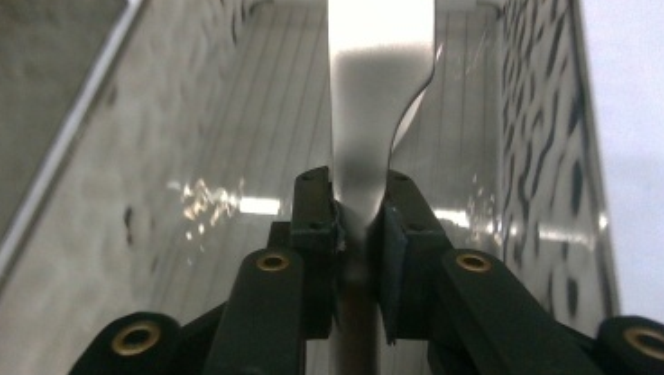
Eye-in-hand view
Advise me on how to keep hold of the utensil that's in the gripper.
Keep a firm, steady grip on its narrow part, since its smooth surface could let it slip or twist.

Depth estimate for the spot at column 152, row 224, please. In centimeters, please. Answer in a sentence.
From the viewpoint of this photo, the spot at column 152, row 224 is 16.7 centimeters away.

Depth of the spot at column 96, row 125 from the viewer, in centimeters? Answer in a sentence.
The camera is separated from the spot at column 96, row 125 by 12.8 centimeters.

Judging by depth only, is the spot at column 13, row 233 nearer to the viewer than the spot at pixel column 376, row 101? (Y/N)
N

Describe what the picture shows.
A black gripper with brass-coloured rings at its joints holds a flat, shiny metal utensil, perhaps a table knife, above a grey, ribbed-bottomed tray or basin with textured sides.

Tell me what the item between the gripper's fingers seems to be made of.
It seems to be made of shiny, silver-coloured metal.

